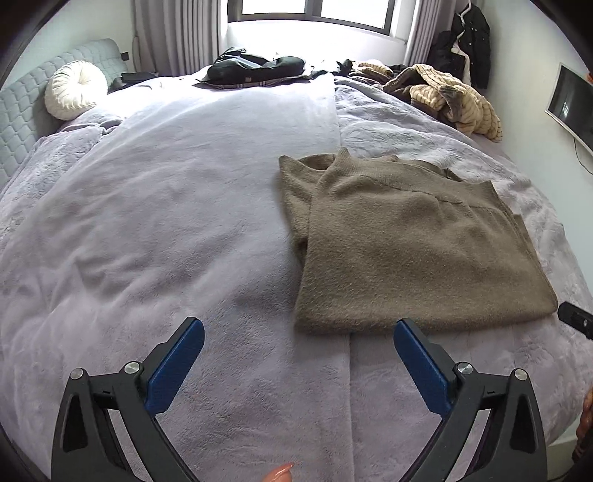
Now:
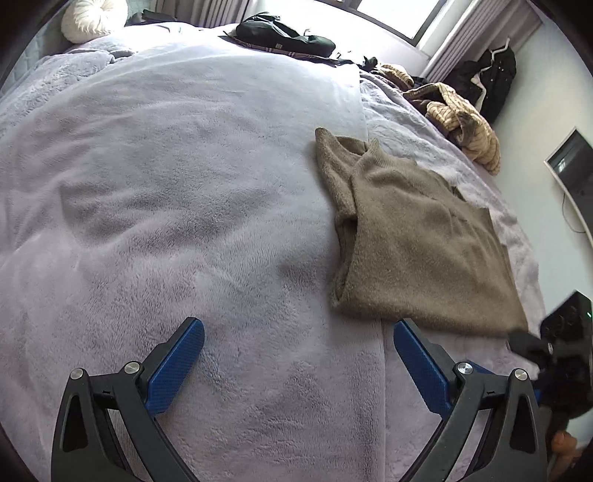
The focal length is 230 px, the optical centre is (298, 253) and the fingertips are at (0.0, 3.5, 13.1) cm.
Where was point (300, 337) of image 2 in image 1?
[261, 357]
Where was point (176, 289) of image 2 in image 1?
[157, 328]
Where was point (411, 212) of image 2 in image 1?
[381, 215]
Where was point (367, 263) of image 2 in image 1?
[319, 282]
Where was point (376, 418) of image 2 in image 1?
[336, 432]
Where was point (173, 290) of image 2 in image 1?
[154, 329]
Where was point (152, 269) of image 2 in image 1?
[142, 315]
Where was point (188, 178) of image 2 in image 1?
[164, 239]
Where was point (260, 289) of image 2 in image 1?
[218, 321]
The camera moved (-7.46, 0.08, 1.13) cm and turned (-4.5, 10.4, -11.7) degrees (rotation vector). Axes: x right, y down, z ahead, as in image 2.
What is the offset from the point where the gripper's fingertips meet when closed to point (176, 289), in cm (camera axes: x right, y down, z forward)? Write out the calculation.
Match in image 1: (157, 328)
Lens distortion: too large to triangulate
Depth ≈ 12.0 cm
Right of the camera ≈ -7.2 cm
Down from the camera ≈ 2.1 cm
Offset = (right, down, depth) − fingertips = (-7.2, 2.1, 12.0) − (0.0, 3.5, 13.1) = (-7.2, -1.4, -1.1) cm
Between the fingers? no
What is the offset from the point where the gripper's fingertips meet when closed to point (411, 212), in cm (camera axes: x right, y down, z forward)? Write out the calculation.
Match in image 1: (381, 215)
Lens distortion: too large to triangulate
Depth ≈ 24.8 cm
Right of the camera ≈ 13.5 cm
Down from the camera ≈ -4.9 cm
Offset = (right, down, depth) − fingertips = (13.5, -4.9, 24.8) − (0.0, 3.5, 13.1) = (13.5, -8.4, 11.7) cm
Between the fingers? no
